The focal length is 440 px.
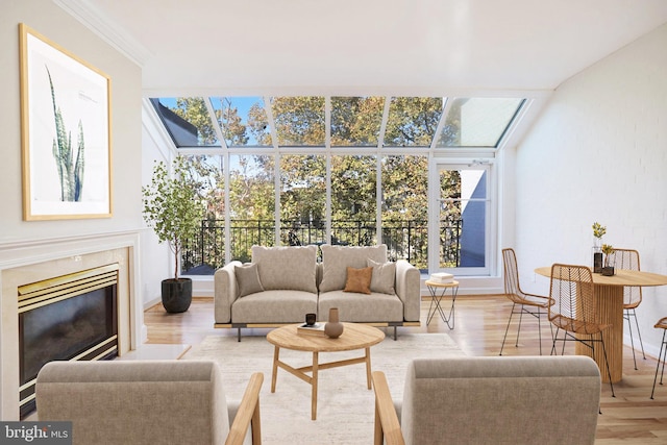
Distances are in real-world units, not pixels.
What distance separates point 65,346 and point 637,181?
202 inches

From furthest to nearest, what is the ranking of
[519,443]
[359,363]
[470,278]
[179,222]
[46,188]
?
[470,278], [179,222], [359,363], [46,188], [519,443]

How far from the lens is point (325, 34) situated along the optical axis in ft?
13.0

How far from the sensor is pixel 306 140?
672 cm

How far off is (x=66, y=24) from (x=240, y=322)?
293cm

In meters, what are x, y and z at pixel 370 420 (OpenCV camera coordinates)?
(0.23, 1.25, 2.80)

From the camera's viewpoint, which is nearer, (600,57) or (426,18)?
(426,18)

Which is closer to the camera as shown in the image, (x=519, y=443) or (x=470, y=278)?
(x=519, y=443)

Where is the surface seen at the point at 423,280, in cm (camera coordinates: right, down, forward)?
(137, 89, 676)

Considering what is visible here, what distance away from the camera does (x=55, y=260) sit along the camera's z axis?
300 centimetres

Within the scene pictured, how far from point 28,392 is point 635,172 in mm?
5281

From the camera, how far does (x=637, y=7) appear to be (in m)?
3.55

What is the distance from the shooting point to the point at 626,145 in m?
4.43

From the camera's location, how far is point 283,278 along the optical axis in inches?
196

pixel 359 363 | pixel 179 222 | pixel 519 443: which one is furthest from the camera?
pixel 179 222

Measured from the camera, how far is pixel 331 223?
696 cm

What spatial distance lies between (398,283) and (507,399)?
3.40 meters

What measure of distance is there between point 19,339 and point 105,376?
70.8 inches

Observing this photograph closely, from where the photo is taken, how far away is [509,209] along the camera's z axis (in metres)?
6.88

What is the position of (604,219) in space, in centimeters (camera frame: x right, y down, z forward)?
(290, -3, 475)

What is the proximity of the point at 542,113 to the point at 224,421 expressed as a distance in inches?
234

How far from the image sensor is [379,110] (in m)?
6.25
